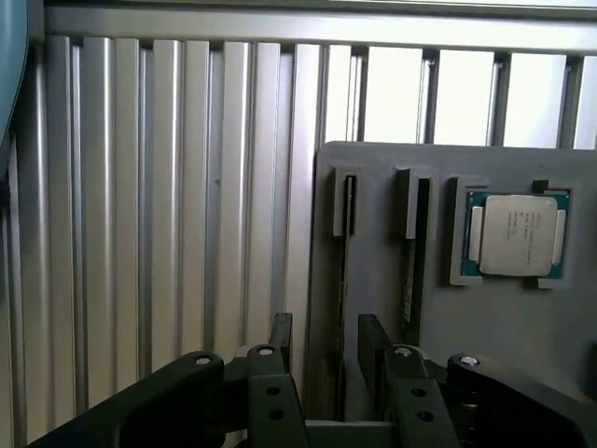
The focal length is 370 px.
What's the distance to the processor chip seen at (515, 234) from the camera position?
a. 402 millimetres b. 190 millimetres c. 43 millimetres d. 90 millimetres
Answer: b
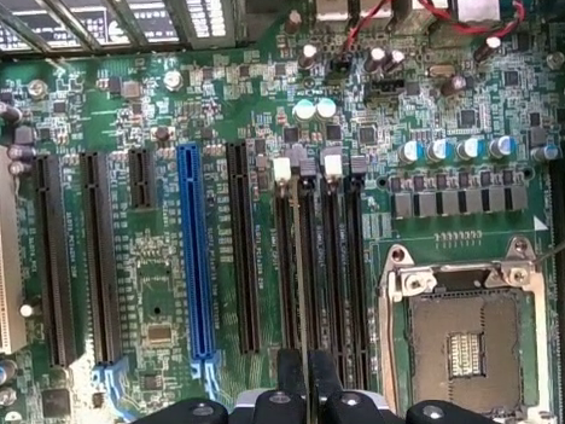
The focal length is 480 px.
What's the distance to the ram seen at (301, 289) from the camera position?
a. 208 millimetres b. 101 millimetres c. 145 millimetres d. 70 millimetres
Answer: a
